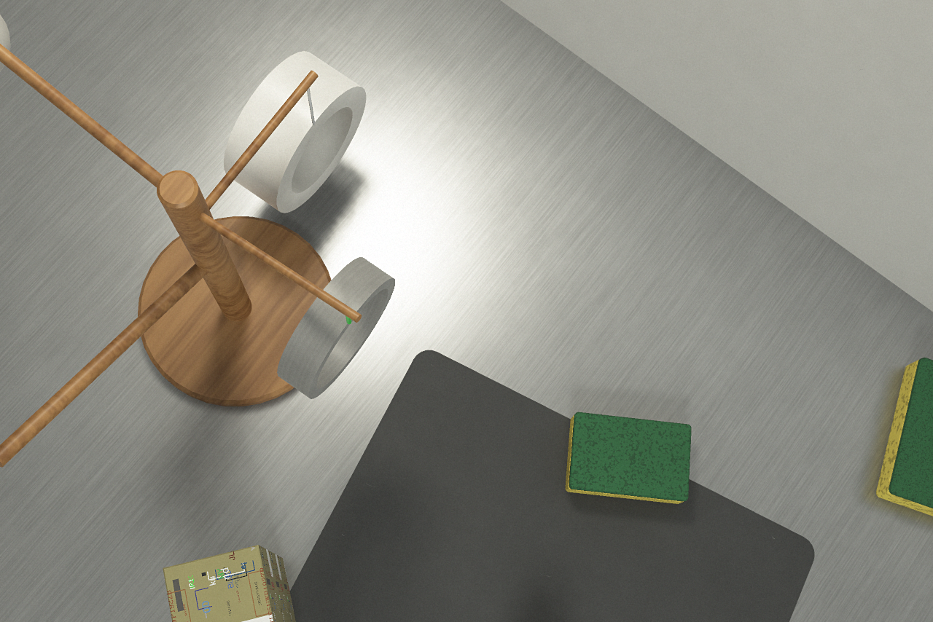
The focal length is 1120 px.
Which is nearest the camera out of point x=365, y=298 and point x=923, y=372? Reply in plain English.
Point x=365, y=298 is the nearer one.

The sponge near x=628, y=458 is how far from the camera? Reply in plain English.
Roughly 861 millimetres from the viewpoint.

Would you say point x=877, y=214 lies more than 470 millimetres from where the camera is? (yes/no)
yes

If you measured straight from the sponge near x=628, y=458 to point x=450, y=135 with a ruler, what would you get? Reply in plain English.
Best guess: 312 millimetres.

